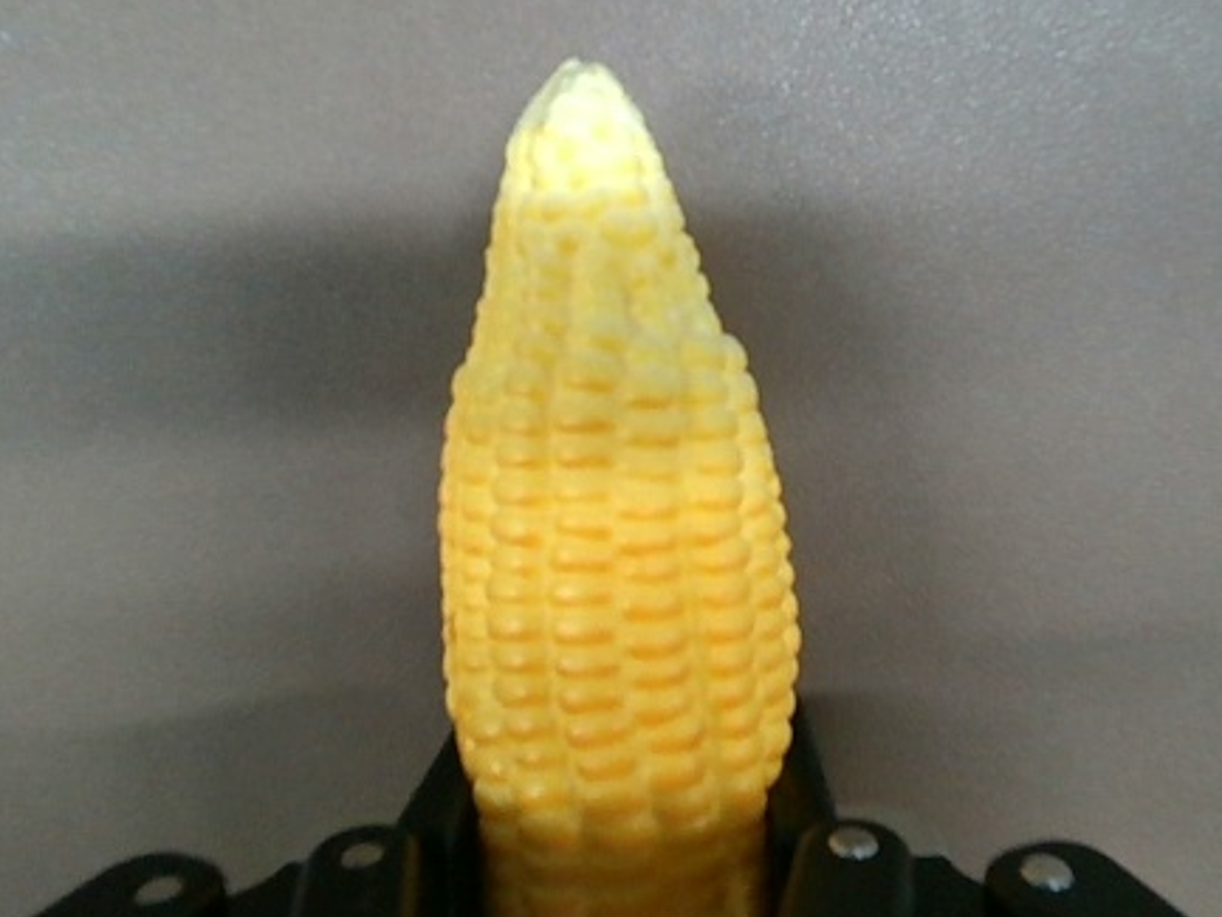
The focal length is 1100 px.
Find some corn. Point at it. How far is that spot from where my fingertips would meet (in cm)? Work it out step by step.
Where the fingertips would meet: at (638, 749), depth ≈ 16.4 cm
Corn: at (625, 641), depth ≈ 12.4 cm
Forward = object depth - fingertip depth = 12.4 - 16.4 = -4.0 cm
Right of the fingertips ≈ 0.1 cm
Down from the fingertips ≈ -2.7 cm
Straight-line distance = √(forward² + right² + down²) = √((-4.0)² + 0.1² + (-2.7)²) = 4.8 cm
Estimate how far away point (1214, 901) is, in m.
0.162
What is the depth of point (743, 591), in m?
0.128
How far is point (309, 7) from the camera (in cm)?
14.5
